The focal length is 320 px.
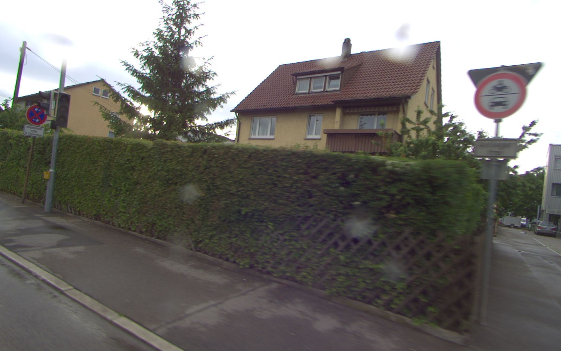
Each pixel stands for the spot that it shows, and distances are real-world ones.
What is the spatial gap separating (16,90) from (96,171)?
11717 millimetres

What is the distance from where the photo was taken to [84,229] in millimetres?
7083

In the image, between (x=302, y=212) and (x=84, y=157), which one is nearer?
(x=302, y=212)

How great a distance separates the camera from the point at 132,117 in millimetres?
11738

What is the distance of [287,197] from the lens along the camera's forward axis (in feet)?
15.4

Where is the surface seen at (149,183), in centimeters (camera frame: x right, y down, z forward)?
(-273, 16, 667)

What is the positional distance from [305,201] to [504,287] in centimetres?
492

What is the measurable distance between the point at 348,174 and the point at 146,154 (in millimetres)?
4525

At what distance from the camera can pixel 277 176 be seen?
4802 millimetres

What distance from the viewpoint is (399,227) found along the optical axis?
3815mm

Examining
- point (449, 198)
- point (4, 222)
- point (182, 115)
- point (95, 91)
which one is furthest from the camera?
point (95, 91)

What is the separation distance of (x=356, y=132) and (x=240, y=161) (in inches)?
451

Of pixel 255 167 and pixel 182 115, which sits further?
pixel 182 115

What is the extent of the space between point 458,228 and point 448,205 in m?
0.46

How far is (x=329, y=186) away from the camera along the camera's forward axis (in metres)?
4.37

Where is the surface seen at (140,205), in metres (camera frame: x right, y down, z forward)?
(-3.00, 0.62, 6.81)

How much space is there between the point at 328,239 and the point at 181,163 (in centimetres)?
330

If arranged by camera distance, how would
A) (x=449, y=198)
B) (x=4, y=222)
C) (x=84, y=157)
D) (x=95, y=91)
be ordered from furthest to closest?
(x=95, y=91) → (x=84, y=157) → (x=4, y=222) → (x=449, y=198)

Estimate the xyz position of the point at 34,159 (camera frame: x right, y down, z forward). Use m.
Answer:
(-7.58, -0.47, 9.95)

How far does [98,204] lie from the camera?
7707 mm

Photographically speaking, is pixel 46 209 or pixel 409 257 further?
pixel 46 209

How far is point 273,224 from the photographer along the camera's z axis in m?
4.80

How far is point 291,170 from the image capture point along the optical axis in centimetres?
468
